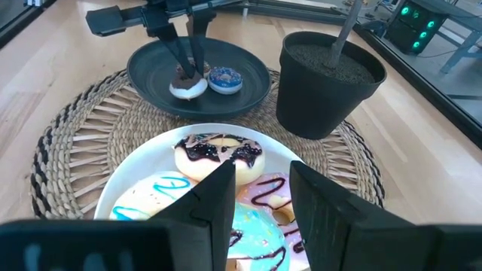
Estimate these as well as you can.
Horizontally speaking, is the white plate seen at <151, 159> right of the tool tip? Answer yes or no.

no

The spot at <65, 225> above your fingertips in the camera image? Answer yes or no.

no

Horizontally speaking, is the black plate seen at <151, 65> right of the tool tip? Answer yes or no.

no

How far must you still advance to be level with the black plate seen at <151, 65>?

26.2 cm

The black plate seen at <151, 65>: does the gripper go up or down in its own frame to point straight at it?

up

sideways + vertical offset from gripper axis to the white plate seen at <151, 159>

9.7 cm to the left, 5.0 cm down

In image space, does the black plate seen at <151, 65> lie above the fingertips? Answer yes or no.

yes

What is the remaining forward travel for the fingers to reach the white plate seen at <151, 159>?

11.9 cm

